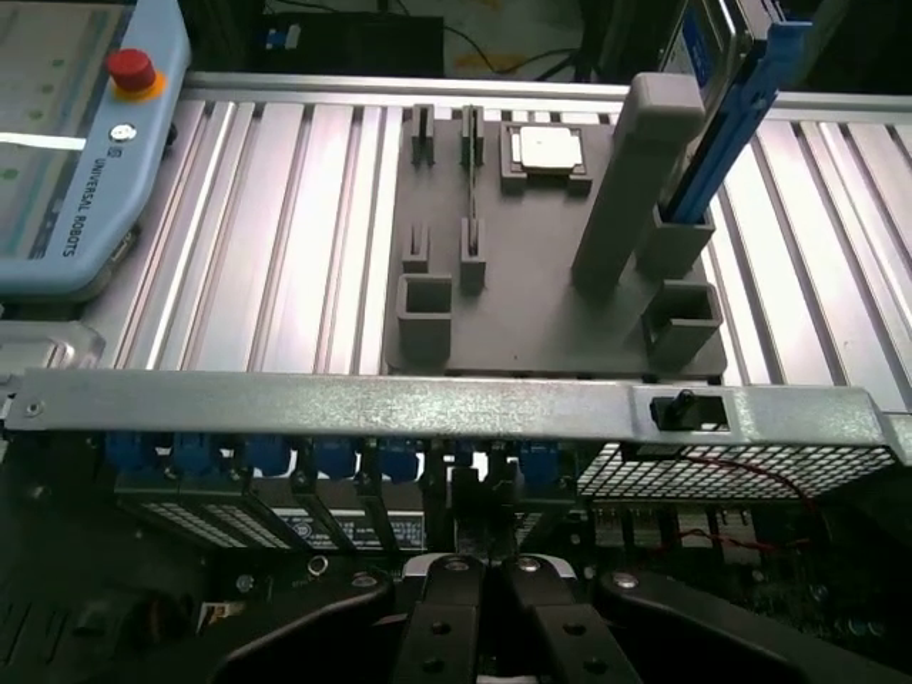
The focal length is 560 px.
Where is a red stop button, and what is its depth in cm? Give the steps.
Pixel: (131, 70)
Edges: (124, 48), (138, 92)
Apparent size = √((138 - 124)² + (92 - 48)²) = 46 px
True size ≈ 3.2 cm
Depth = focal length · true size / apparent size = 560 · 3.2 / 46 = 39.0 cm
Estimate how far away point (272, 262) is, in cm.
37.6
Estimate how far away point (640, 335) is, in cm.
34.8
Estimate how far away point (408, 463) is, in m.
0.168
